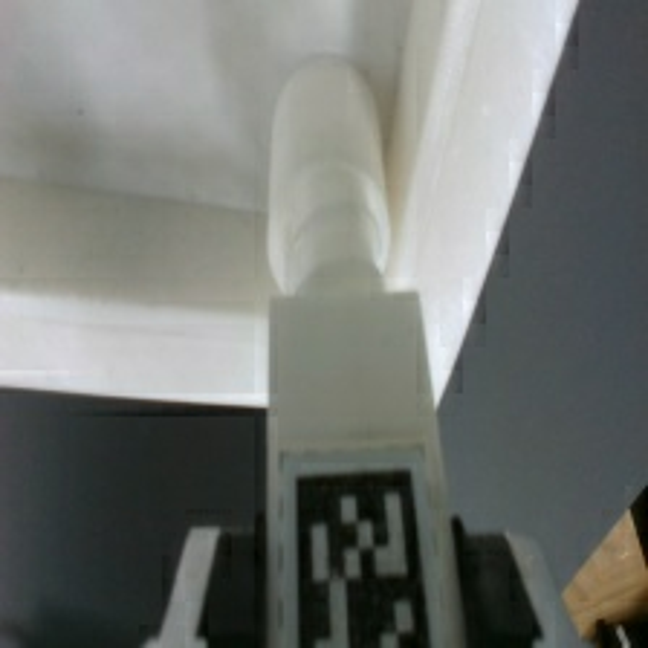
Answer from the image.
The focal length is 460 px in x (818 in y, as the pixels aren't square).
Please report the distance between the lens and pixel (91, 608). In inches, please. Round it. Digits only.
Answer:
12
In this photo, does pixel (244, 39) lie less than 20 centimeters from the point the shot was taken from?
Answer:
Yes.
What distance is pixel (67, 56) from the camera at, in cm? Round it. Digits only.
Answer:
13
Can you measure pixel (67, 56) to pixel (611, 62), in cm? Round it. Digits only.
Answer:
16
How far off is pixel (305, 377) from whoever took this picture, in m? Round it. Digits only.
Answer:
0.08
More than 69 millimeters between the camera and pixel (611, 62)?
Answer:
Yes.
